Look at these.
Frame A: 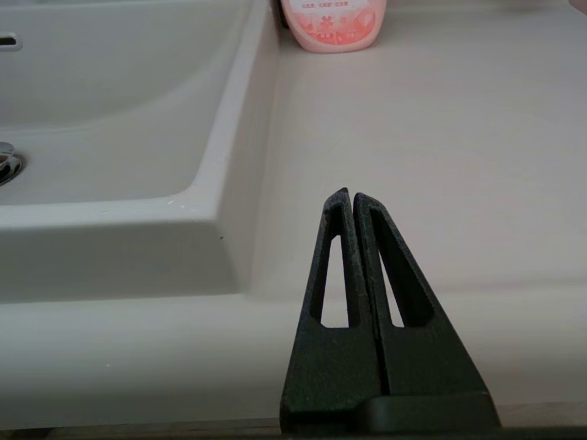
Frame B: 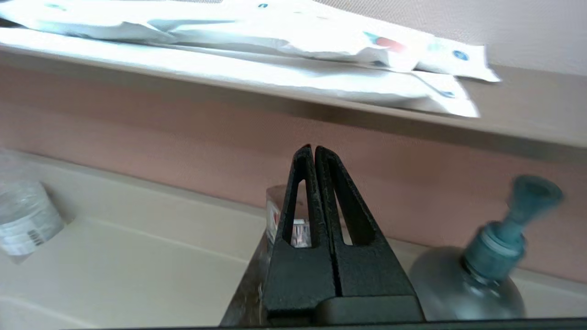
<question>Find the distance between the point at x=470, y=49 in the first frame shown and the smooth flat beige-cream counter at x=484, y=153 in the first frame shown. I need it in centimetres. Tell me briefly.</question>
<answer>Close to 17.5 centimeters.</answer>
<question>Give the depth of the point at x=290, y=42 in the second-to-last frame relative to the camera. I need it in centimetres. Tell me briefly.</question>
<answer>Looks like 43.5 centimeters.</answer>
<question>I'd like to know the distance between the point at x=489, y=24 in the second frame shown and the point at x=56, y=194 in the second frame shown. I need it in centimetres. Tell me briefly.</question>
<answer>About 49.5 centimeters.</answer>
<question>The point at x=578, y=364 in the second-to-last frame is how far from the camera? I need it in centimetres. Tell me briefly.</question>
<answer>Somewhere near 17.8 centimeters.</answer>
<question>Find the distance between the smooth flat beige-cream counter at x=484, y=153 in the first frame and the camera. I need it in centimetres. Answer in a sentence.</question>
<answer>Its depth is about 27.7 centimeters.</answer>
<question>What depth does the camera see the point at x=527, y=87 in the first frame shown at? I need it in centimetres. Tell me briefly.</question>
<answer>Approximately 32.9 centimeters.</answer>
